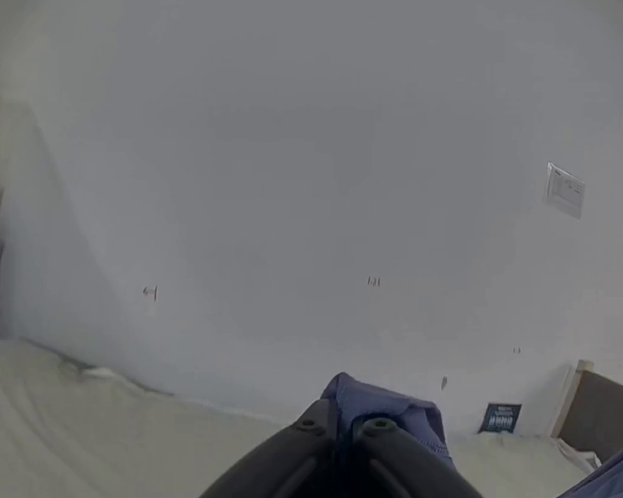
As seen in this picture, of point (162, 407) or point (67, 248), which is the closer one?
point (162, 407)

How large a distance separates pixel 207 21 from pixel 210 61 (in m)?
0.161

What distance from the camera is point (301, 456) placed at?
75mm

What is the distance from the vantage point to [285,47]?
0.970 metres

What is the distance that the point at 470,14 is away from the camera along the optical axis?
40.04 inches

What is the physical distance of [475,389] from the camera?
3.473ft

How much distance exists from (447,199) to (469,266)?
232 millimetres

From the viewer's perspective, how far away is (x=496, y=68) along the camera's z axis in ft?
3.387

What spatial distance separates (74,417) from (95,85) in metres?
0.973

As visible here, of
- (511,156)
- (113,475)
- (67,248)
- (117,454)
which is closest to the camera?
(113,475)

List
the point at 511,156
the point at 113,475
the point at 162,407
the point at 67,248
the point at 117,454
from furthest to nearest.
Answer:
the point at 511,156 > the point at 67,248 > the point at 162,407 > the point at 117,454 > the point at 113,475

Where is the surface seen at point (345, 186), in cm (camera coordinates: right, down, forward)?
(9.9, -18.5, 100.0)

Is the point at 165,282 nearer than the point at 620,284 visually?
Yes

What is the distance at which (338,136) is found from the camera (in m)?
0.994

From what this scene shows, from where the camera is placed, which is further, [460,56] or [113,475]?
[460,56]

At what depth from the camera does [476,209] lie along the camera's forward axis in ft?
3.407

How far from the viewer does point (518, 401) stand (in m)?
1.078

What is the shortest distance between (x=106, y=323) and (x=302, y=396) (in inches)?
25.63

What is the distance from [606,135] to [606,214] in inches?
14.21

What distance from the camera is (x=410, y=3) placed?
39.27 inches

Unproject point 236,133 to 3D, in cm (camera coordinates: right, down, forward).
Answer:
(-22.3, -33.8, 96.9)

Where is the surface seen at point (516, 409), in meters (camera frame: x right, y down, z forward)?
(0.775, 0.622, 1.078)

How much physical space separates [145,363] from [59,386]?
0.310 meters
